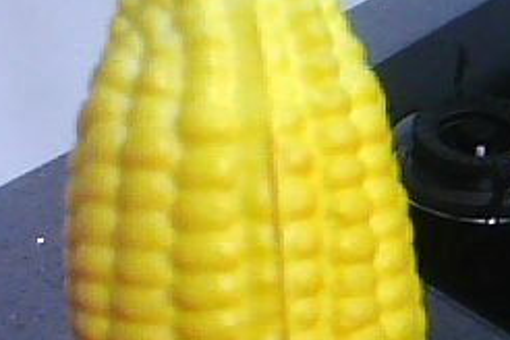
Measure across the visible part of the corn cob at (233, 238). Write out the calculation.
True span ≈ 3.7 cm
Endpoints: (69, 241), (409, 236)
Span in pixels = √((409 − 69)² + (241 − 236)²) = 340 px
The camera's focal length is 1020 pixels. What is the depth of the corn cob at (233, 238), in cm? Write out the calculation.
Depth = focal length × true span ÷ span in pixels = 1020 × 3.7 ÷ 340 = 11.1 cm
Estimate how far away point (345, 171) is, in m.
0.106
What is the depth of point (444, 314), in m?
0.664
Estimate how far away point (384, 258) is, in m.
0.110
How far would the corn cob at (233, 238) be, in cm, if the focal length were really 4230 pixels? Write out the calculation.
Depth = focal length × true span ÷ span in pixels = 4230 × 3.7 ÷ 340 = 46.0 cm
